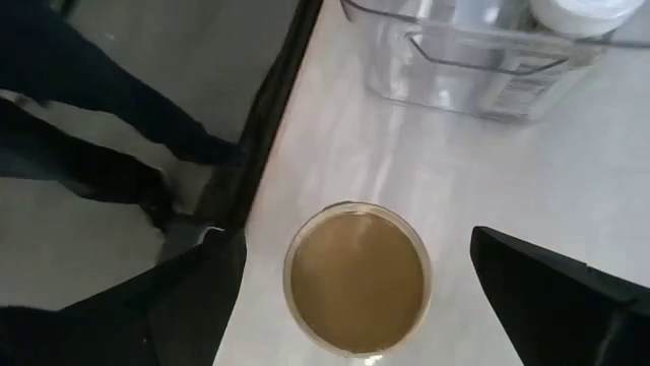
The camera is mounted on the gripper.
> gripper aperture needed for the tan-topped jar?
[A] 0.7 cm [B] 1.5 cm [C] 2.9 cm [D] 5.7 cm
[D] 5.7 cm
